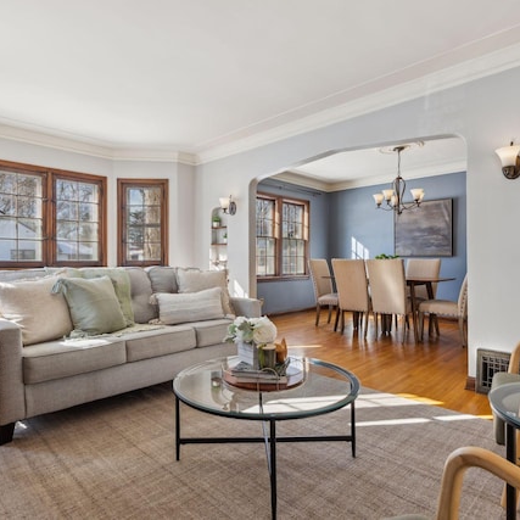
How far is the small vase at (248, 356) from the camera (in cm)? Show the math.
Edges: (250, 342), (250, 368)
Actual size ~ 14.0 cm
Size in pixels = 368 - 342 = 26 px
Focal length ~ 380 px
Depth = focal length * actual size / size in pixels = 380 * 14.0 / 26 = 204.6 cm
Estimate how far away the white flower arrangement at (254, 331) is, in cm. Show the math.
Edges: (228, 326), (277, 333)
Actual size ~ 26.0 cm
Size in pixels = sqrt((277 - 228)**2 + (333 - 326)**2) = 49 px
Depth = focal length * actual size / size in pixels = 380 * 26.0 / 49 = 201.6 cm
